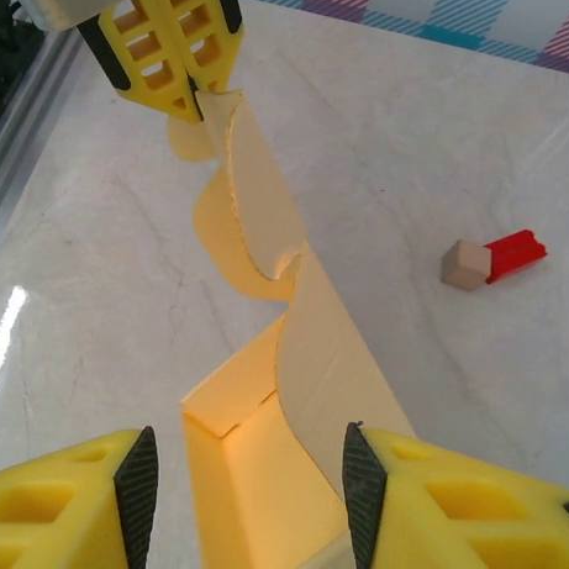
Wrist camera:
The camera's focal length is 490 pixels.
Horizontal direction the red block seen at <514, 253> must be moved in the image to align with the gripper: left.
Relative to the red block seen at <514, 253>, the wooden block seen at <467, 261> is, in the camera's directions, 54 millimeters left, 7 millimeters down and 24 millimeters back.
